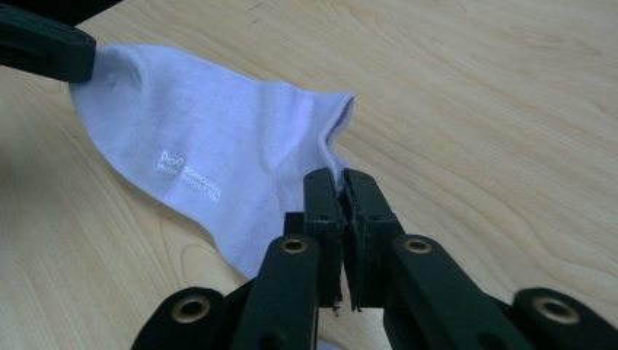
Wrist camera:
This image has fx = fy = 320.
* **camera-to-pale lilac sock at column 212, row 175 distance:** 17 centimetres
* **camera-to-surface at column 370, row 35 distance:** 26 centimetres
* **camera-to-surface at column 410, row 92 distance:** 22 centimetres
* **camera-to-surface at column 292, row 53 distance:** 26 centimetres
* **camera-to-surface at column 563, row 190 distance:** 17 centimetres
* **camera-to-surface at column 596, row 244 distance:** 15 centimetres
